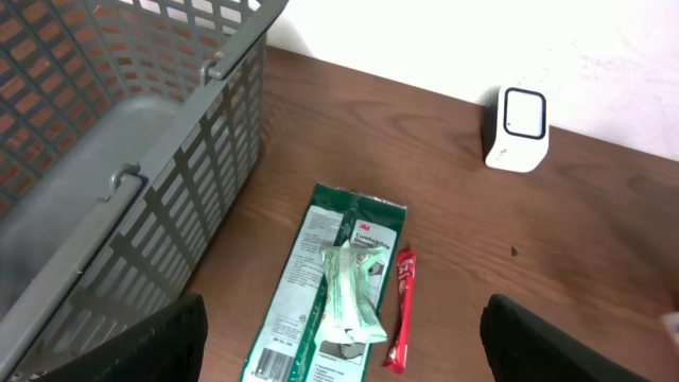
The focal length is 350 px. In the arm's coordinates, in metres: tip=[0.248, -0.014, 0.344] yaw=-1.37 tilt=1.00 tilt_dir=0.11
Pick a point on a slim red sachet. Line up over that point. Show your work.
Slim red sachet: at (395, 362)
Going straight down, the gripper lands at: (292, 376)
Error right in the image ≈ 0.117 m
Error up in the image ≈ 0.016 m
Image right, in the arm's axes = (cos(yaw), sin(yaw)) = (cos(-1.37), sin(-1.37)) = (0.199, -0.980)
Image up, in the arm's axes = (-sin(yaw), cos(yaw)) = (0.980, 0.199)
Move = error right * image right + error up * image up = 0.117 * (0.199, -0.980) + 0.016 * (0.980, 0.199) = (0.039, -0.111) m
Goal = tip + move = (0.248, -0.014) + (0.039, -0.111) = (0.287, -0.125) m
Distance to move = sqrt(0.039^2 + (-0.111)^2) = 0.118 m
Lined up already (within 0.02 m)? 0.118 >= 0.02, so no
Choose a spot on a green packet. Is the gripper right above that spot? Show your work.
Green packet: at (357, 218)
Going straight down, the gripper lands at: (292, 376)
Error right in the image ≈ 0.074 m
Error up in the image ≈ 0.203 m
Image right, in the arm's axes = (cos(yaw), sin(yaw)) = (cos(-1.37), sin(-1.37)) = (0.199, -0.980)
Image up, in the arm's axes = (-sin(yaw), cos(yaw)) = (0.980, 0.199)
Move = error right * image right + error up * image up = 0.074 * (0.199, -0.980) + 0.203 * (0.980, 0.199) = (0.214, -0.032) m
Goal = tip + move = (0.248, -0.014) + (0.214, -0.032) = (0.462, -0.046) m
Distance to move = sqrt(0.214^2 + (-0.032)^2) = 0.216 m
Lined up (within 0.02 m)? 0.216 >= 0.02, so no
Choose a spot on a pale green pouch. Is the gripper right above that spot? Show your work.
Pale green pouch: at (350, 323)
Going straight down, the gripper lands at: (292, 376)
Error right in the image ≈ 0.059 m
Error up in the image ≈ 0.053 m
Image right, in the arm's axes = (cos(yaw), sin(yaw)) = (cos(-1.37), sin(-1.37)) = (0.199, -0.980)
Image up, in the arm's axes = (-sin(yaw), cos(yaw)) = (0.980, 0.199)
Move = error right * image right + error up * image up = 0.059 * (0.199, -0.980) + 0.053 * (0.980, 0.199) = (0.064, -0.047) m
Goal = tip + move = (0.248, -0.014) + (0.064, -0.047) = (0.312, -0.061) m
Distance to move = sqrt(0.064^2 + (-0.047)^2) = 0.079 m
Lined up (within 0.02 m)? 0.079 >= 0.02, so no
